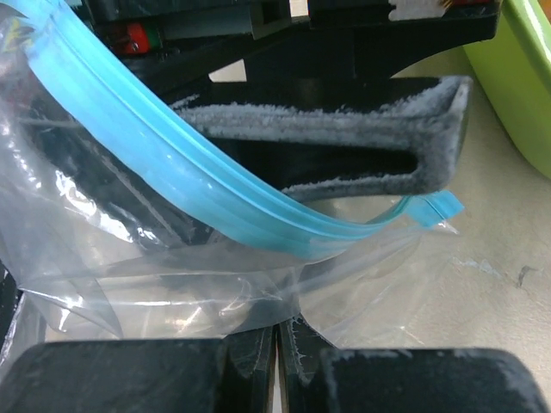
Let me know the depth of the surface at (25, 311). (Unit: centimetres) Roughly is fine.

The surface at (25, 311) sits about 21 centimetres away.

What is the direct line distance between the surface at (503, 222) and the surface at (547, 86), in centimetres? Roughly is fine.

roughly 9 centimetres

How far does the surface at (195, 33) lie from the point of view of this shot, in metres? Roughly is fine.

Maybe 0.08 metres.

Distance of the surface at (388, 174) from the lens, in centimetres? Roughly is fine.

6 centimetres.

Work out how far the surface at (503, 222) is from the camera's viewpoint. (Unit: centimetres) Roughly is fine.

It's 20 centimetres away.

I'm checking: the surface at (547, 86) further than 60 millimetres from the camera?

yes

